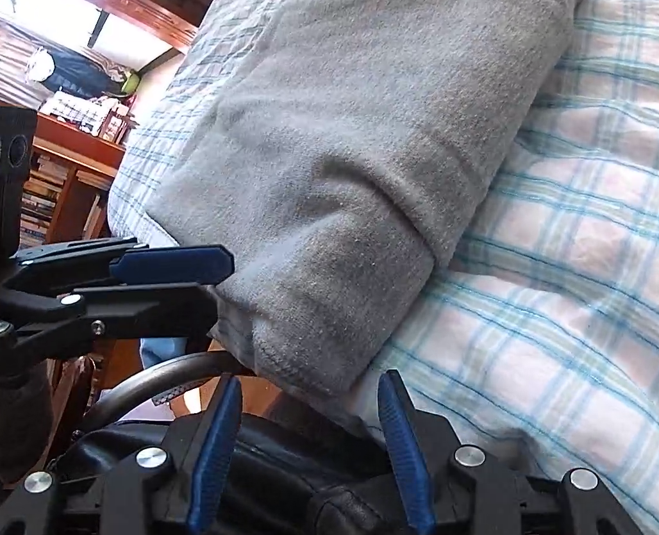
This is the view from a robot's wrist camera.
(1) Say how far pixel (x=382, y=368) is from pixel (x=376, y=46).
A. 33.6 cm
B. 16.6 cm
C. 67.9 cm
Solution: B.
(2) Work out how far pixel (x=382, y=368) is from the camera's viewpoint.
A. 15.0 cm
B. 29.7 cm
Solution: A.
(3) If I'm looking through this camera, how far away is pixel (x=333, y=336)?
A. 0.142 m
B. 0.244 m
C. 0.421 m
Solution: A.
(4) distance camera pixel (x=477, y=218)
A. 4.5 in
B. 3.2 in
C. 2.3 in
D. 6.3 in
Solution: D.
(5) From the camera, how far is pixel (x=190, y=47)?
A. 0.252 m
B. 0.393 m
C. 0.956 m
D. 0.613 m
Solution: D.
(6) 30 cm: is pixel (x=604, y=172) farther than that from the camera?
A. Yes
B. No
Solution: B.
